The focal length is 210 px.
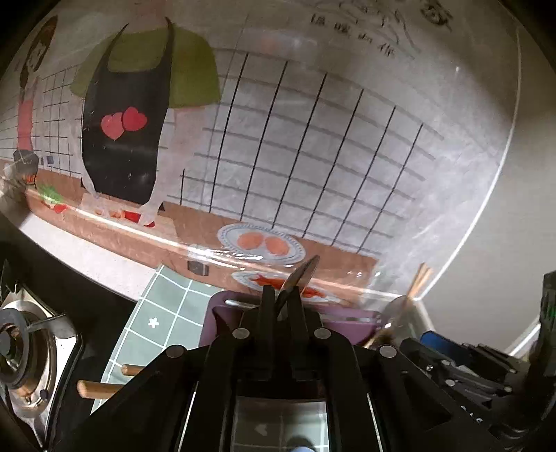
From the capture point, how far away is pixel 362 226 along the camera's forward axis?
26.0 cm

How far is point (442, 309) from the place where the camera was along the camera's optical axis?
273mm

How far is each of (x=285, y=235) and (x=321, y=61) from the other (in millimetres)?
210

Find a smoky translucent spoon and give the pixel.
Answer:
(301, 275)

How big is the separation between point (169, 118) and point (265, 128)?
4.41 inches

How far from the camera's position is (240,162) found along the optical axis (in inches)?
8.73

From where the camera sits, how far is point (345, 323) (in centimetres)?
19.3

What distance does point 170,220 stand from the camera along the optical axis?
0.26m

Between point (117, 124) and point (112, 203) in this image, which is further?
point (112, 203)

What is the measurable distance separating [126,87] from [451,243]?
519mm

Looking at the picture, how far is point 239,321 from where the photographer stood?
6.90 inches

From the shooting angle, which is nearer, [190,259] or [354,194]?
[354,194]

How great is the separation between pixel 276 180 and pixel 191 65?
166 millimetres

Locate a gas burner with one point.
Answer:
(21, 344)

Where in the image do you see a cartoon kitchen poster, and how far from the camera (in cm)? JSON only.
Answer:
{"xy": [132, 115], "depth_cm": 18.5}

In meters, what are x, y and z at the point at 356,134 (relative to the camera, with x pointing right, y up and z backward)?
(0.082, 0.107, -0.199)

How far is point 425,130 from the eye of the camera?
0.18m

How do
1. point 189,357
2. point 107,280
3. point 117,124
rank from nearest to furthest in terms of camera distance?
point 189,357 < point 117,124 < point 107,280

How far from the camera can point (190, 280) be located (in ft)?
0.97

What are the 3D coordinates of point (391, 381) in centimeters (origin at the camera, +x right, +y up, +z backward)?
(3.8, -5.0, -5.3)

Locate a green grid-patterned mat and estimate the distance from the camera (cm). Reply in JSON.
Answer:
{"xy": [167, 313], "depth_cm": 23.9}
